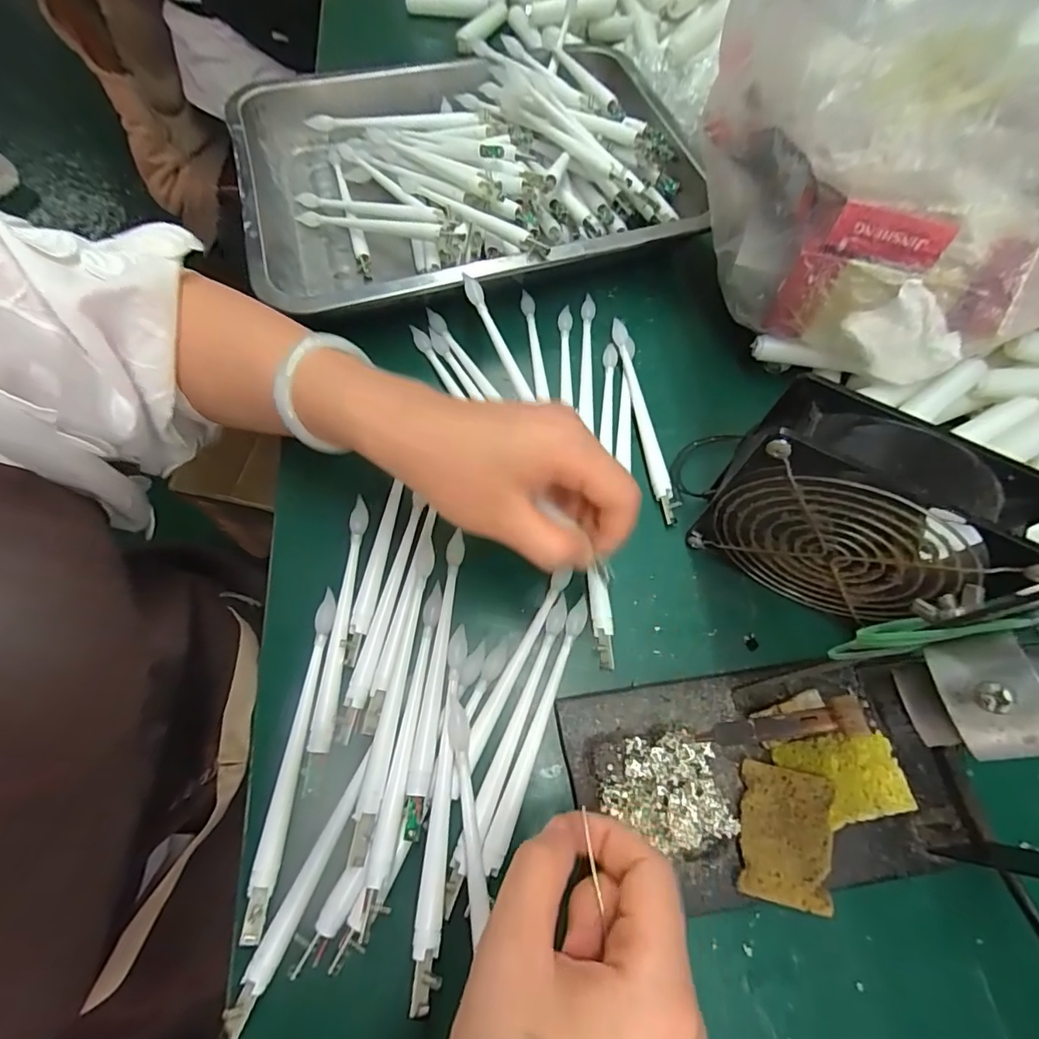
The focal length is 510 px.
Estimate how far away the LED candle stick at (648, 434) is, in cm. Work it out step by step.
Edge pixels: (616, 318), (671, 524)
True span ~ 14.4 cm
Span in pixels = sqrt((671 - 616)**2 + (524 - 318)**2) = 213 px
Distance from the camera = focal length * true span / span in pixels = 510 * 14.4 / 213 = 34.5 cm
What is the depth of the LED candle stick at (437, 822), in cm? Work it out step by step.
Edge pixels: (454, 633), (419, 1019)
True span ~ 18.6 cm
Span in pixels = sqrt((454 - 419)**2 + (1019 - 633)**2) = 388 px
Distance from the camera = focal length * true span / span in pixels = 510 * 18.6 / 388 = 24.4 cm
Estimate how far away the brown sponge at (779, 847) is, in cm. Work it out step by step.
Edge pixels: (788, 768), (785, 907)
True span ~ 6.4 cm
Span in pixels = sqrt((788 - 785)**2 + (907 - 768)**2) = 139 px
Distance from the camera = focal length * true span / span in pixels = 510 * 6.4 / 139 = 23.5 cm
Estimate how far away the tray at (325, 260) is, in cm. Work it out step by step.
Edge pixels: (242, 221), (691, 151)
True span ~ 36.6 cm
Span in pixels = sqrt((691 - 242)**2 + (221 - 151)**2) = 454 px
Distance from the camera = focal length * true span / span in pixels = 510 * 36.6 / 454 = 41.1 cm
